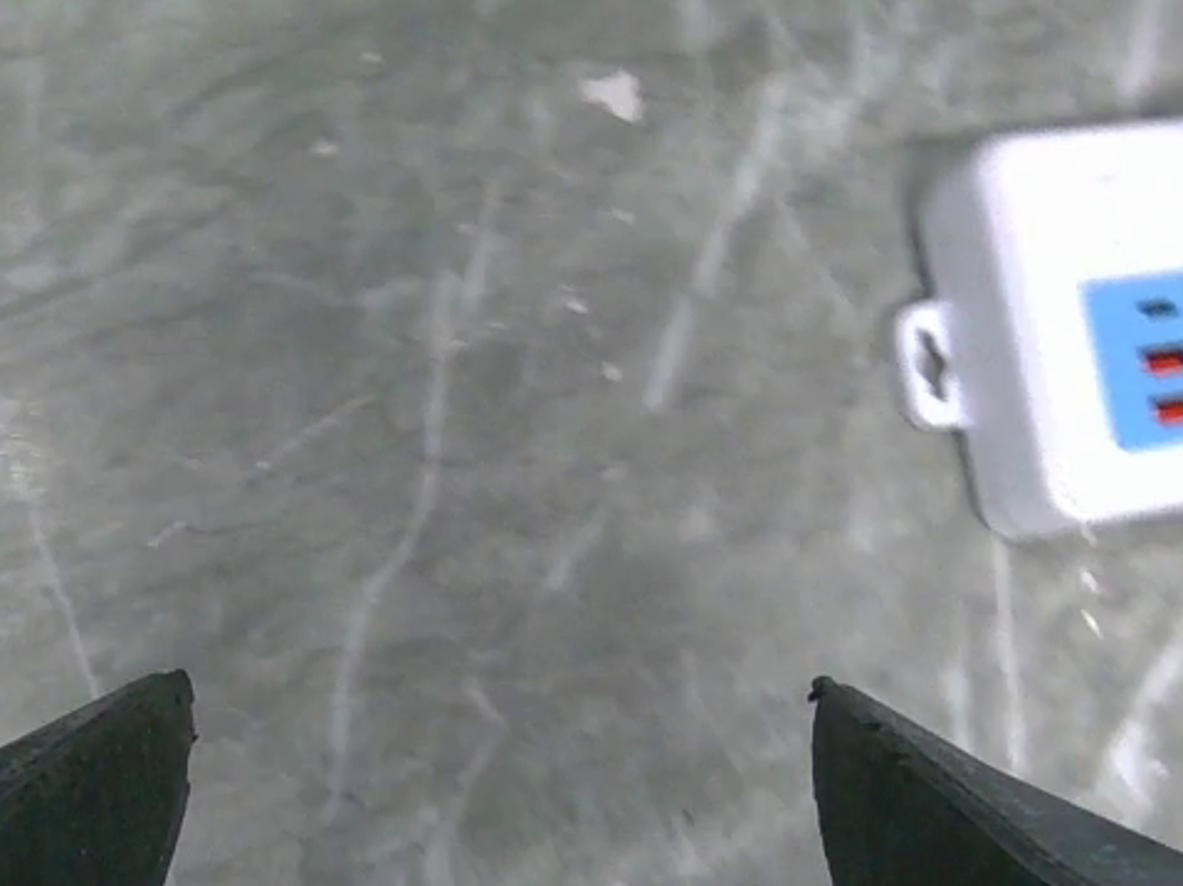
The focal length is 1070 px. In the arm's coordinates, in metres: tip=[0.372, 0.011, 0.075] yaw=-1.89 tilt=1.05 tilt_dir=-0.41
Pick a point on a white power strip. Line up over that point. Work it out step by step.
White power strip: at (1063, 354)
Spot straight below the gripper: (462, 715)
Gap right in the picture ~ 0.112 m
Gap up in the picture ~ 0.071 m
Picture right, in the arm's axes = (cos(yaw), sin(yaw)) = (cos(-1.89), sin(-1.89)) = (-0.314, -0.949)
Picture up, in the arm's axes = (-sin(yaw), cos(yaw)) = (0.949, -0.314)
Move = gap right * picture right + gap up * picture up = 0.112 * (-0.314, -0.949) + 0.071 * (0.949, -0.314) = (0.032, -0.129) m
Goal = tip + move = (0.372, 0.011) + (0.032, -0.129) = (0.404, -0.118) m
Distance to move = sqrt(0.032**2 + (-0.129)**2) = 0.133 m
Lined up before the move (within 0.02 m)? 0.133 >= 0.02, so no
